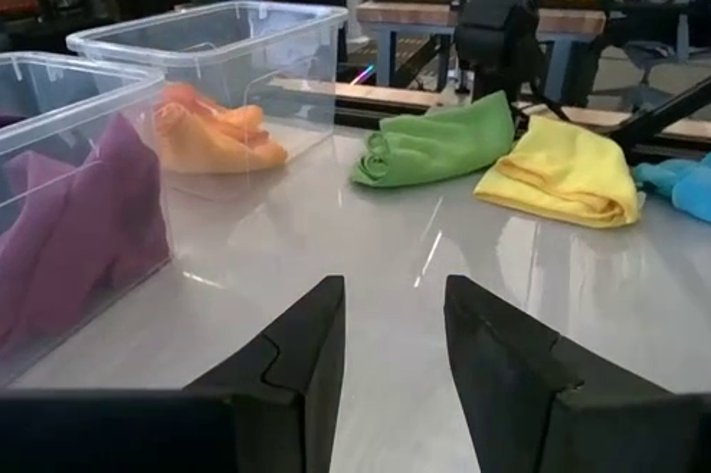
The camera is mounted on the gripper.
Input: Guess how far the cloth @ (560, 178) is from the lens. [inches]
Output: approx. 18.1in
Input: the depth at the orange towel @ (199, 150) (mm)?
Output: approx. 454mm
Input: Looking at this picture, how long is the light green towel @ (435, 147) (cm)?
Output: approx. 18.7cm
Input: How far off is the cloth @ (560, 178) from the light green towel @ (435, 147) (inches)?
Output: approx. 5.1in
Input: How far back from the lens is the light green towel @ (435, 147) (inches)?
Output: approx. 19.8in
